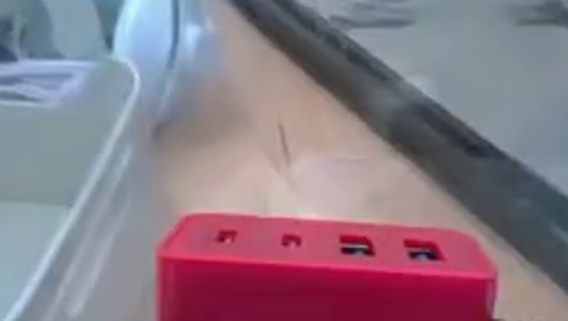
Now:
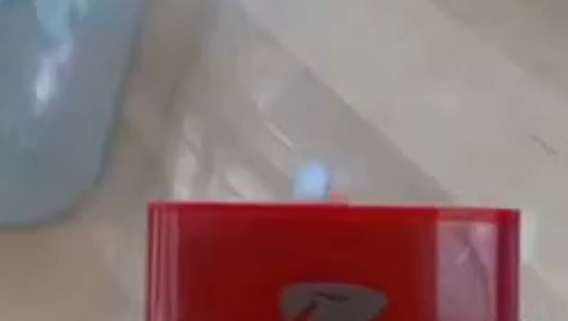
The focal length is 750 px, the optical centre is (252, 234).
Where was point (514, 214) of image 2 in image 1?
moved
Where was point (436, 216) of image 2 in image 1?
moved
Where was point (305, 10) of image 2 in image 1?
hidden
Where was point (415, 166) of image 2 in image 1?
out of view
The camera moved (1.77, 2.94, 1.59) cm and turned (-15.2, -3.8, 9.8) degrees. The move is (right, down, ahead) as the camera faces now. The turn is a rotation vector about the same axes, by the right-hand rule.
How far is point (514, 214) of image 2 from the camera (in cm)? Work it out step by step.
Same point in image 1: it moved, so can't triangulate
Estimated depth ≈ 8.6 cm
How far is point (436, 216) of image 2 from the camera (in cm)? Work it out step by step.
Same point in image 1: it moved, so can't triangulate
Estimated depth ≈ 8.4 cm
